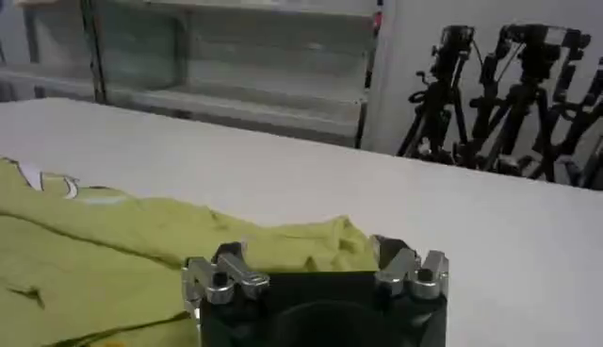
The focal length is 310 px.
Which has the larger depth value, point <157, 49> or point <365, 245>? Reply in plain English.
The more distant is point <157, 49>.
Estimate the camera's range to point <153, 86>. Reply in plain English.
The depth is 1.37 meters.
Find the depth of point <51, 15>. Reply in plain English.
I'd estimate 1.60 meters.
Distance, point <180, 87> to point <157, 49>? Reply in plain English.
Roughly 0.18 meters.
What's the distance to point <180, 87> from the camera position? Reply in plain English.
1.45 meters, roughly.
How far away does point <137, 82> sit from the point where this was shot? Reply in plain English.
Point <137, 82> sits about 1.28 meters away.
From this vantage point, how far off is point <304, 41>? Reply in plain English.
Around 1.33 meters.
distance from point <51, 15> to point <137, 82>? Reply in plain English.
About 0.83 meters, straight-line.
